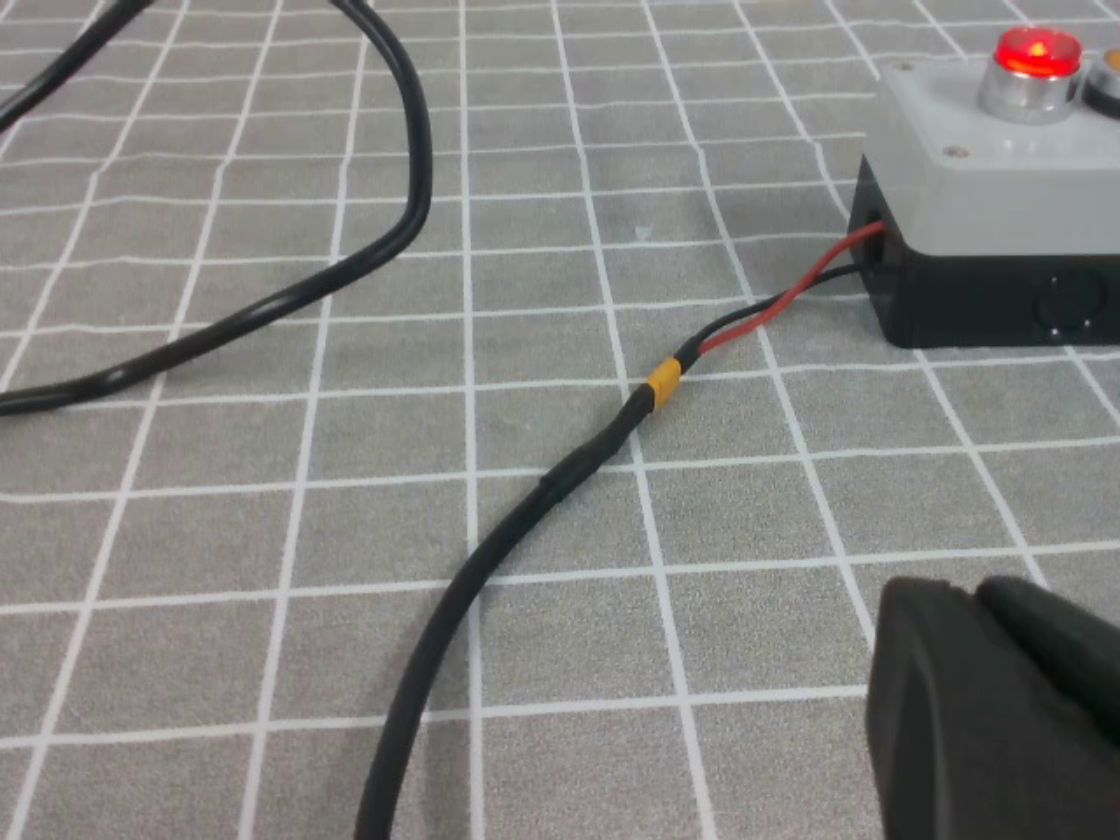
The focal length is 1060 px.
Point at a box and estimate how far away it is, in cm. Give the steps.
Pixel: (996, 191)
Opposite edges: (984, 65), (984, 345)
Apparent size = 345 - 65 = 280 px
Real size ≈ 8.5 cm
Depth = focal length × real size / apparent size = 1060 × 8.5 / 280 = 32.2 cm
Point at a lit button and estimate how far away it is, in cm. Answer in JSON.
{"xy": [1038, 58], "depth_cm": 30.8}
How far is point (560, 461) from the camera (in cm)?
30.7
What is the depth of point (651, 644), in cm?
25.9
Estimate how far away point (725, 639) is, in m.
0.259
